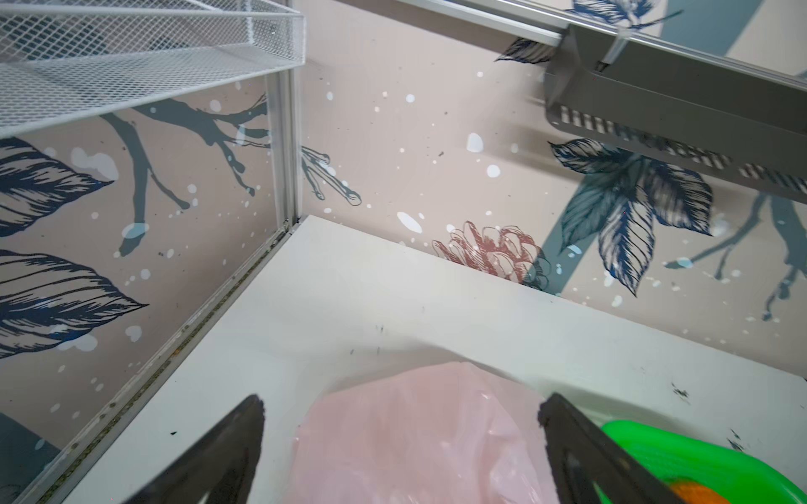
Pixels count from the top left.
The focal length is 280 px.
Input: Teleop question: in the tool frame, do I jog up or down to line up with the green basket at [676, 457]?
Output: Down.
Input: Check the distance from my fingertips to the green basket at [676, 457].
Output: ~44.4 centimeters.
